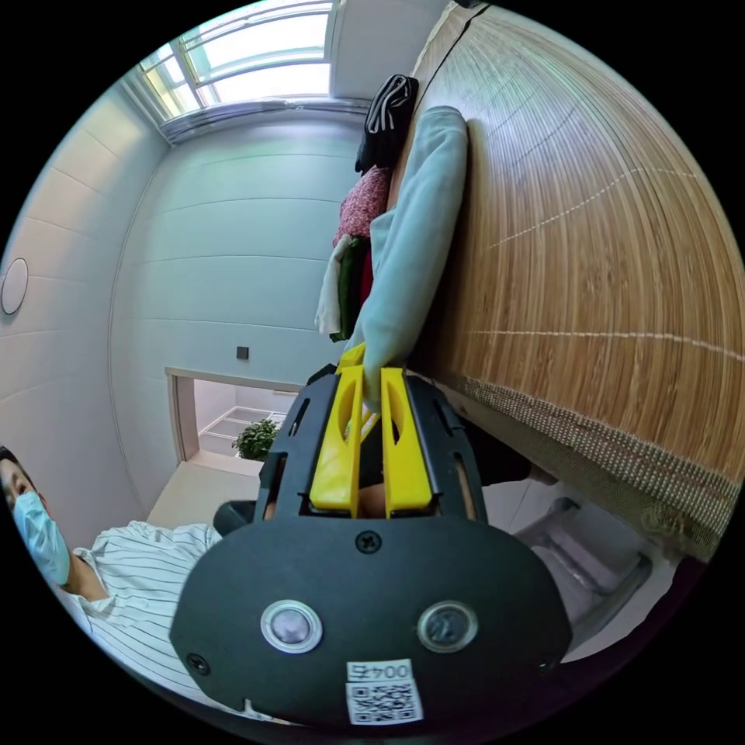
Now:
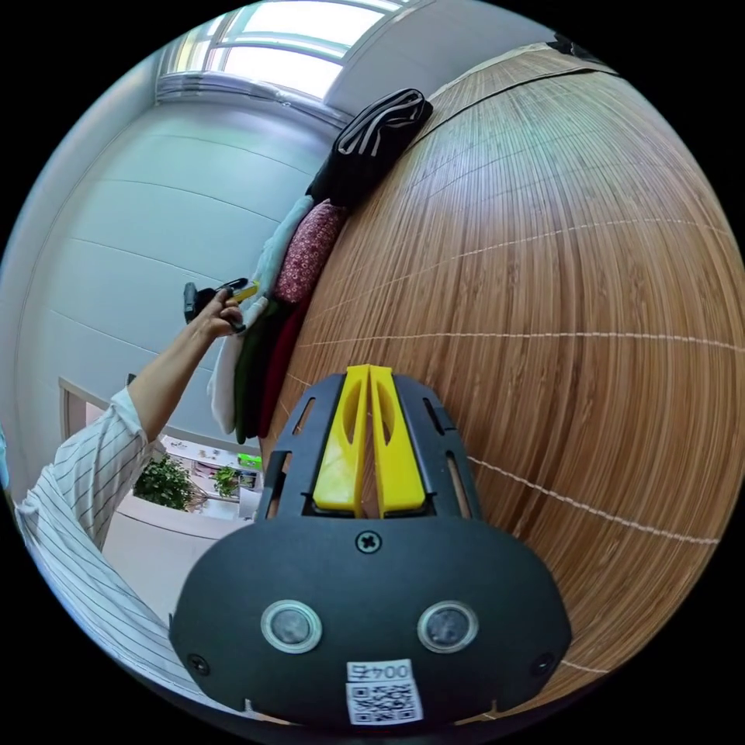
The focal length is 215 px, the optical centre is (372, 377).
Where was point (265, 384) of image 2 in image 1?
[359, 293]
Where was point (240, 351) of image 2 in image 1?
[339, 270]
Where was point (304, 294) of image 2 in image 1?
hidden
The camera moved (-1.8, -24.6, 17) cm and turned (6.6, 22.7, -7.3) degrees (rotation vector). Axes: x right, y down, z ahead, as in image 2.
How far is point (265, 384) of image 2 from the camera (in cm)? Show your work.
Match in image 1: (359, 293)
Lens distortion: too large to triangulate
Estimated depth ≈ 49.9 cm
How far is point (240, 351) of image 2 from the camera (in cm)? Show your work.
Match in image 1: (339, 270)
Lens distortion: too large to triangulate
Estimated depth ≈ 45.7 cm
